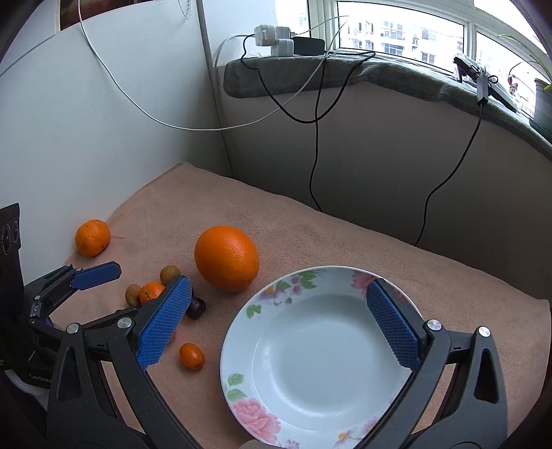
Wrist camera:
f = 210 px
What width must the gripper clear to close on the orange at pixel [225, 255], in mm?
Looks like 69 millimeters.
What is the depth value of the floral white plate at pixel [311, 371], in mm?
The depth is 151 millimeters.
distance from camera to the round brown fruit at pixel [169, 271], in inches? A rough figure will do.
9 inches, roughly.
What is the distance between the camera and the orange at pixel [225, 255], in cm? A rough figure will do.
I'd estimate 19 centimeters.
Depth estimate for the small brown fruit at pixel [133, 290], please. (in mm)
Roughly 201 millimeters.
